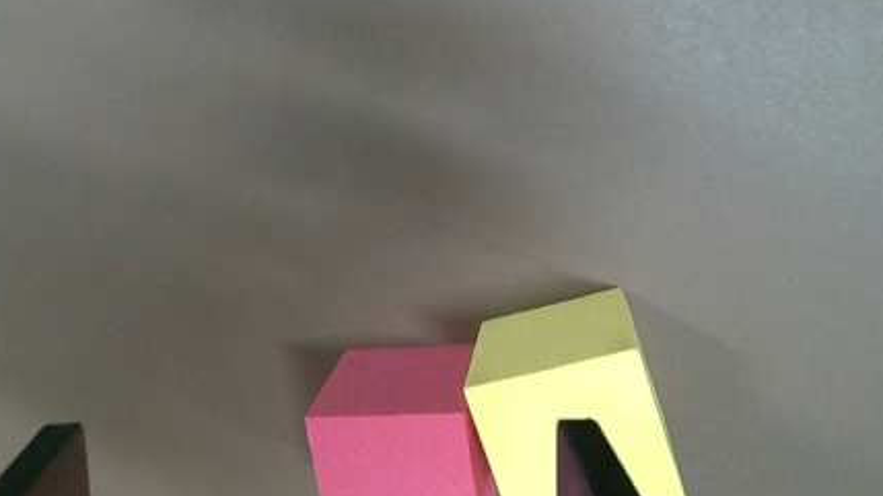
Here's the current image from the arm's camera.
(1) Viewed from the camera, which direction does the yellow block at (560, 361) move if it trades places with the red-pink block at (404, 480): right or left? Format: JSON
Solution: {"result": "left"}
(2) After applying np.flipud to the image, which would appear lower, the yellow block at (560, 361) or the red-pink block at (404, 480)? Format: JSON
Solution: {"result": "the yellow block"}
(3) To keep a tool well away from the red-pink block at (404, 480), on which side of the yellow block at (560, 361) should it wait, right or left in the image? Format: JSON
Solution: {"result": "right"}
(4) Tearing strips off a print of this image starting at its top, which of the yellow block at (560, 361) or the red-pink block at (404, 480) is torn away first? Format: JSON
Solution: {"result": "the yellow block"}
